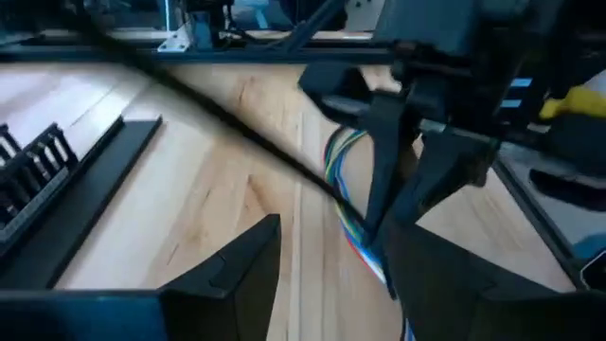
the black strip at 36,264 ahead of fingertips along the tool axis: 92 mm
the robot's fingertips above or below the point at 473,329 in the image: Above
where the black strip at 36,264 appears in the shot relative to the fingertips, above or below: Below
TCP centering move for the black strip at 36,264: Left by 212 mm; down by 86 mm
